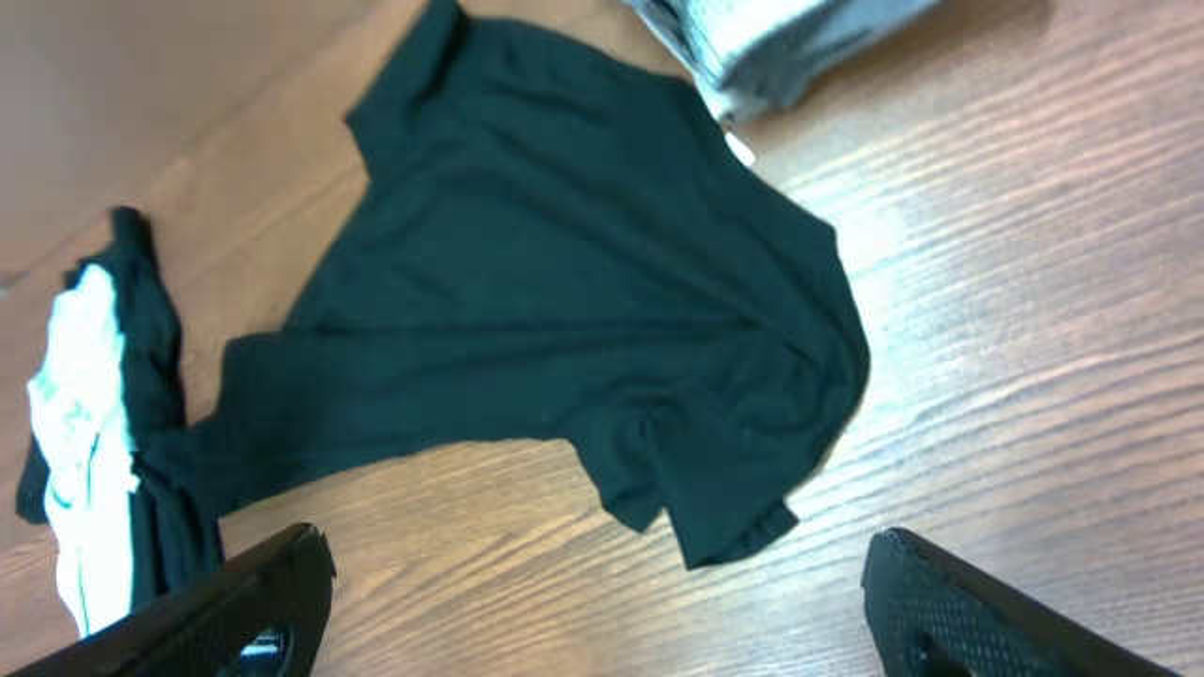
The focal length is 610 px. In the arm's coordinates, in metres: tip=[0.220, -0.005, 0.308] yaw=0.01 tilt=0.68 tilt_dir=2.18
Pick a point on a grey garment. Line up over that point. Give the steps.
Grey garment: pixel (755, 46)
Where the gripper would land: (808, 448)
Error right in the image ≈ -0.012 m
Error up in the image ≈ 0.221 m
Image right, in the arm's axes = (cos(yaw), sin(yaw)) = (cos(0.01), sin(0.01)) = (1.000, 0.010)
Image up, in the arm's axes = (-sin(yaw), cos(yaw)) = (-0.010, 1.000)
Move = error right × image right + error up × image up = -0.012 × (1.000, 0.010) + 0.221 × (-0.010, 1.000) = (-0.014, 0.221) m
New position = tip + move = (0.220, -0.005) + (-0.014, 0.221) = (0.206, 0.216) m
Distance to move = √((-0.014)² + 0.221²) = 0.221 m
Lined up before the move (within 0.02 m)? 0.221 ≥ 0.02, so no
